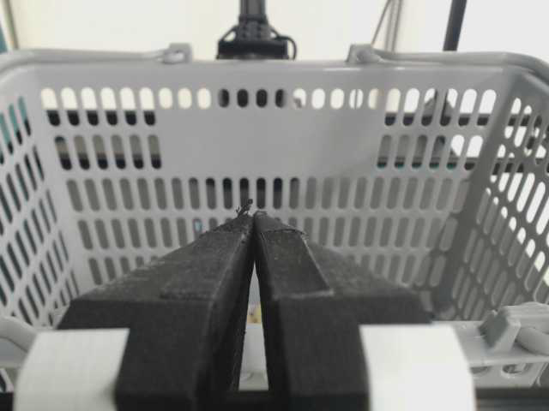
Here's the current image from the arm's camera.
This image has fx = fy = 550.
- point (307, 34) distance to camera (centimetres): 114
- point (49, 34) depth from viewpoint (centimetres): 117
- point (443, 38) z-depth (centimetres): 118
